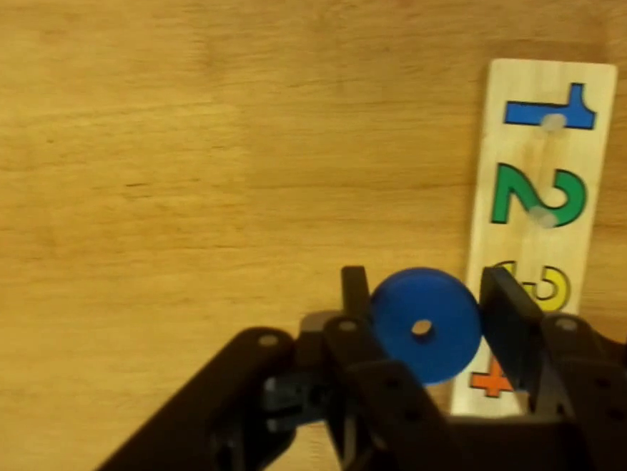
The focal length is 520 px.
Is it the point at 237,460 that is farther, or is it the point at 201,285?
the point at 201,285

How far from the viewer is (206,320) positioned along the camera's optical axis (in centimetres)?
28.7

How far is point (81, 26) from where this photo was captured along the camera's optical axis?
261 mm

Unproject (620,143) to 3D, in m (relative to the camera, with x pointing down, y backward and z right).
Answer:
(-0.042, -0.236, 0.142)

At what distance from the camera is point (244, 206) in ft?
0.883

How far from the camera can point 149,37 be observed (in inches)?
10.13

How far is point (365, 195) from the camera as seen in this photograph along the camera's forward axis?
0.259m

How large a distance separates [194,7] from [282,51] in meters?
0.046

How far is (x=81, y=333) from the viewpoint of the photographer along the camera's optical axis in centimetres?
30.0

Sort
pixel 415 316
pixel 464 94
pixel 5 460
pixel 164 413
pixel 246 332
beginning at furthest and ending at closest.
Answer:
pixel 5 460 > pixel 464 94 > pixel 415 316 > pixel 246 332 > pixel 164 413

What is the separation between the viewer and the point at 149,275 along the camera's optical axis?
0.937 feet

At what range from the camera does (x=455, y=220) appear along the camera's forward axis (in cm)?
25.5

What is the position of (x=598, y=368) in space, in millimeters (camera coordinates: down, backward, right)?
(26, -99, 55)

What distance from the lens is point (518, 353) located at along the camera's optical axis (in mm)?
137

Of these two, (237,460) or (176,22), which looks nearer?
(237,460)

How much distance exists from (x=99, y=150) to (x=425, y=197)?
0.167 m

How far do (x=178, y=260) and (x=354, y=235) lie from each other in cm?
9.5

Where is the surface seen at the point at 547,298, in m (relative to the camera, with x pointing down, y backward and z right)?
(0.031, -0.253, 0.115)

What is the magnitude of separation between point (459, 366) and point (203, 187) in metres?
0.162

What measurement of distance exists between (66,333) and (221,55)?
0.176 m

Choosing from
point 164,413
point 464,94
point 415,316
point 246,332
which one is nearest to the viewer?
point 164,413

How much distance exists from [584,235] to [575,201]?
17 millimetres

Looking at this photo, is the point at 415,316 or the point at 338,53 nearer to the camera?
the point at 415,316
